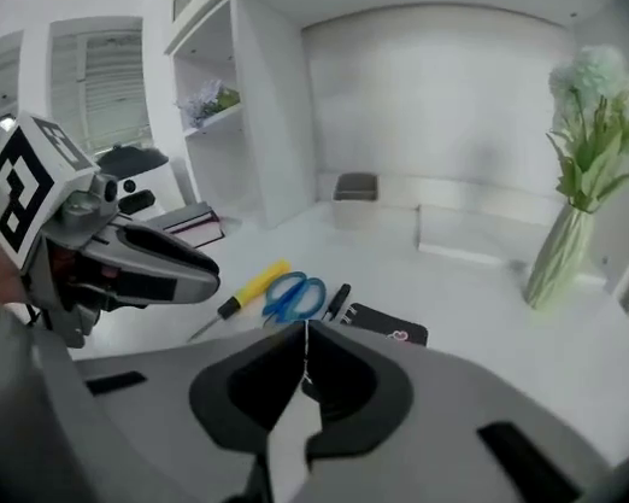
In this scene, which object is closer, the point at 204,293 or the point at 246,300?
the point at 204,293

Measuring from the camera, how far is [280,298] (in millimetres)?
210

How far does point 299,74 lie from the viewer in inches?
13.00

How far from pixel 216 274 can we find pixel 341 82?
1.659ft

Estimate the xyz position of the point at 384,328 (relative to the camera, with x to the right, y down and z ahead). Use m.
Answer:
(0.066, 0.073, 0.162)

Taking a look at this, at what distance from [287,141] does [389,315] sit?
0.387m

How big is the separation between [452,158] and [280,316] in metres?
0.470

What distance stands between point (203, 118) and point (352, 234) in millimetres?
415

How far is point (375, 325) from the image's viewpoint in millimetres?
167

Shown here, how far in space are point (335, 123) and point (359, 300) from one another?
0.443 m

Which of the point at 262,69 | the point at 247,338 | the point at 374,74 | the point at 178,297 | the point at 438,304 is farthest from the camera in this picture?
the point at 374,74

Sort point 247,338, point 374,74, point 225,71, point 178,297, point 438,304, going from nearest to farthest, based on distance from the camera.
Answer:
point 247,338 → point 178,297 → point 438,304 → point 374,74 → point 225,71

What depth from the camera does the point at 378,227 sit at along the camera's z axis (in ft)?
1.156

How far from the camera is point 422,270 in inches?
9.26

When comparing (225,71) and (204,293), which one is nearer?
(204,293)

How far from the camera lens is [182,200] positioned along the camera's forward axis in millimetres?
765

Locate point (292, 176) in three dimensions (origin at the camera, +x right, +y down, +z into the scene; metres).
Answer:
(-0.052, -0.177, 0.407)

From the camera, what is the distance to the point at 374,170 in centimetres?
43.4

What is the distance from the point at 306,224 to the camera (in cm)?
39.2

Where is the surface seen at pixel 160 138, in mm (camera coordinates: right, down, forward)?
(-1085, -776, 896)

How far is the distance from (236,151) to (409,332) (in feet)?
2.159

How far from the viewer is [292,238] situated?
1.142ft

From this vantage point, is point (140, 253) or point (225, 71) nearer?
point (140, 253)
